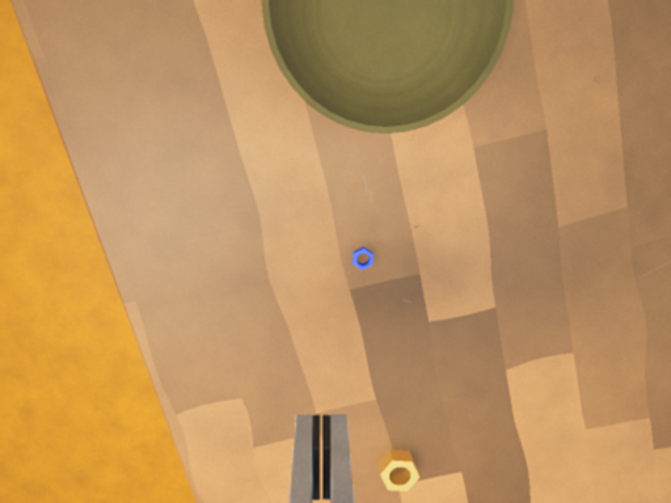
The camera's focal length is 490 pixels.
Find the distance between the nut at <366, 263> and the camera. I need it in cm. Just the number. 24.8
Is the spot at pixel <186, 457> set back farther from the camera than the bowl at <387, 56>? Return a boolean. true
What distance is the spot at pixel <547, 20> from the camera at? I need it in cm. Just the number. 22.6
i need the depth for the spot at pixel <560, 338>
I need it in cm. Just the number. 26.5
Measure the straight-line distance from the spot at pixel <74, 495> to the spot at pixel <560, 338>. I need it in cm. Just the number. 109.2
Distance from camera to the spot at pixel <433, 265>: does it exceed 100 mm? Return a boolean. true
